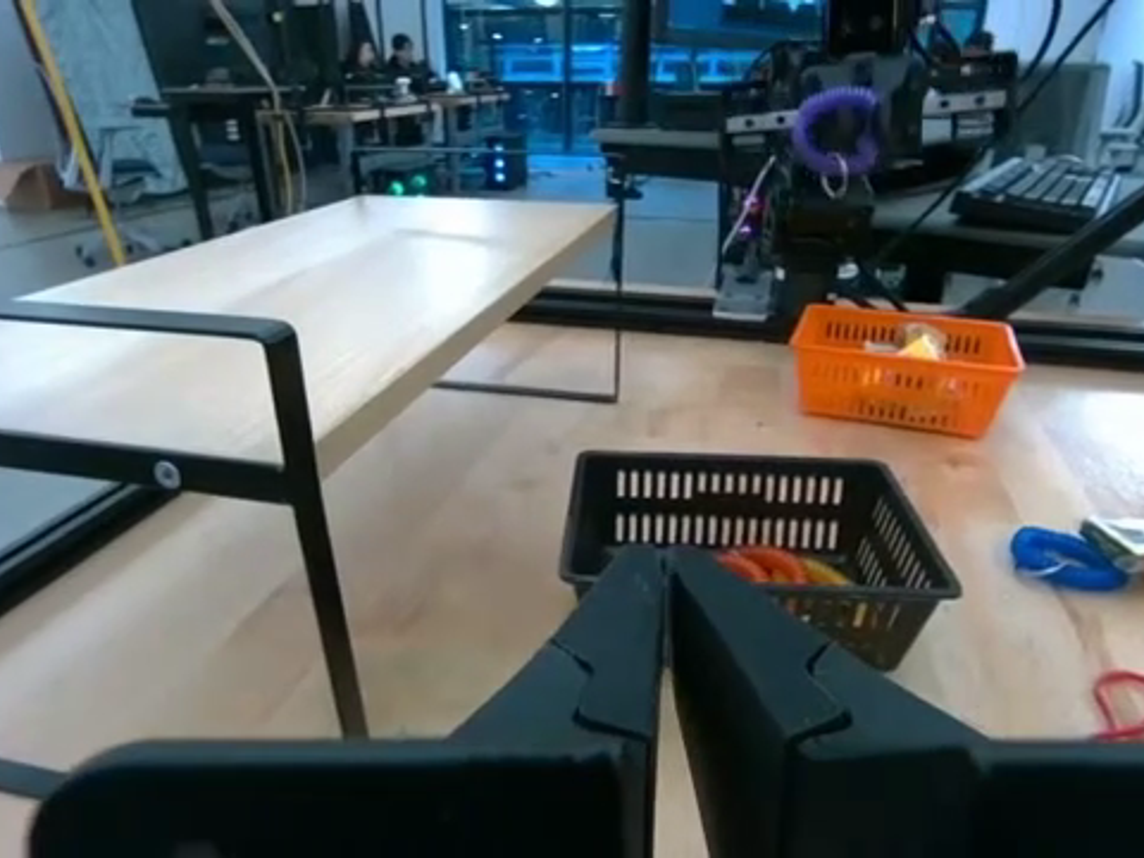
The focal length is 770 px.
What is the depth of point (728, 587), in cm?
8.9
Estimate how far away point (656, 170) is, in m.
1.189
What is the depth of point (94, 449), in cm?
20.2
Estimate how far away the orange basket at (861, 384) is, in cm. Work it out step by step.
Real size: about 14.3 cm
Edge pixels: (797, 357), (1012, 383)
Size in the image = sqrt((1012 - 797)^2 + (383 - 357)^2) = 217 px
Distance from the camera = focal length * real size / size in the image = 770 * 14.3 / 217 = 50.7 cm
